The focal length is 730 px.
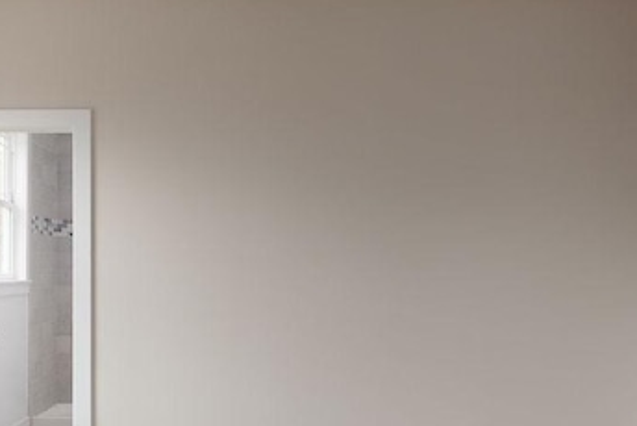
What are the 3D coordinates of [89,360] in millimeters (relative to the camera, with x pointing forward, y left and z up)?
(3559, 1145, -736)

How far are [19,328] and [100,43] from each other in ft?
8.97

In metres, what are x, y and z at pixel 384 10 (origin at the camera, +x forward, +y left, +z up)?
(3.83, -0.33, 1.02)

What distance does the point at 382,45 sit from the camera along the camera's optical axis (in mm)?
3811

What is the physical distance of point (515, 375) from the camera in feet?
12.1

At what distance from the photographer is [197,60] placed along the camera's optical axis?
3.74 metres

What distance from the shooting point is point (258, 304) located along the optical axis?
3654 mm

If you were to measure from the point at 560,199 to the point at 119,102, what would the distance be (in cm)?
227

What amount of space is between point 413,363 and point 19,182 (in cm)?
361

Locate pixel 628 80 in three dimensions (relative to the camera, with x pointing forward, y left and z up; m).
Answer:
(3.85, -1.55, 0.65)

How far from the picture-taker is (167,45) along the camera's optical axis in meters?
3.74

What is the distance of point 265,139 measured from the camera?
373 cm

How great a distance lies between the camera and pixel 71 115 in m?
3.65

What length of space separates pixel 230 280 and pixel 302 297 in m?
0.37

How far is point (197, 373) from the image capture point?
11.8 feet

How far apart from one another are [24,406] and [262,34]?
3651mm

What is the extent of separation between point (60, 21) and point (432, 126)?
1.95 m

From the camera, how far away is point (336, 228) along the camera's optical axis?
371cm
